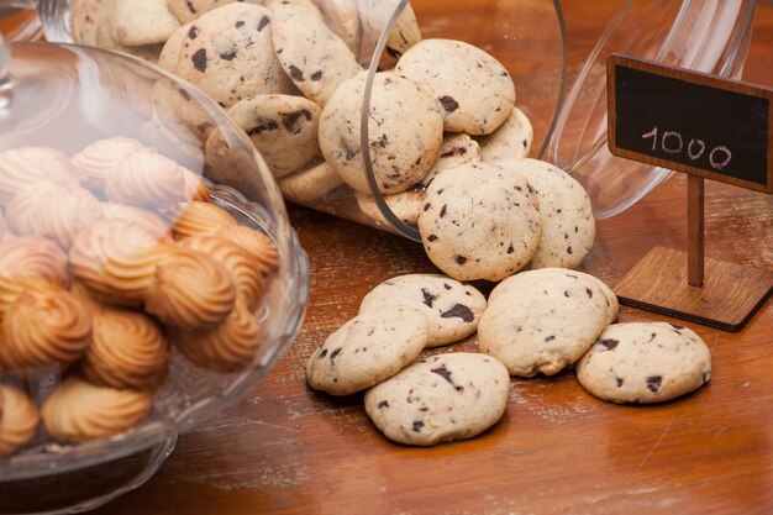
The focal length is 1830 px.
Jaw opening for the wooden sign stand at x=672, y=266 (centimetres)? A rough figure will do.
9 cm.
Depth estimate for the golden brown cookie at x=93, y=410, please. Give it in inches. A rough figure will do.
26 in.
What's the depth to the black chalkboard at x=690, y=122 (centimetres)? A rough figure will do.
82 cm.
